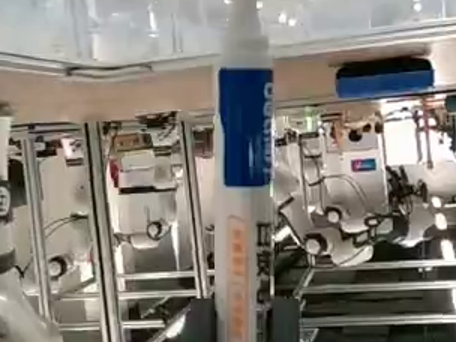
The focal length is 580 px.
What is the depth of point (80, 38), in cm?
25.3
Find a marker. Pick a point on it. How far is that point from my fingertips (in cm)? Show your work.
Where the fingertips would meet: pixel (246, 327), depth: about 15.6 cm
Marker: pixel (242, 84), depth: about 13.2 cm
Ahead = object depth - fingertip depth = 13.2 - 15.6 = -2.4 cm
Right of the fingertips: about 0.0 cm
Down from the fingertips: about -6.3 cm
Straight-line distance = sqrt(ahead^2 + right^2 + down^2) = sqrt((-2.4)^2 + 0.0^2 + (-6.3)^2) = 6.7 cm
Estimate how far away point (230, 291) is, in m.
0.137
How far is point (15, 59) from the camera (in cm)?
28.5
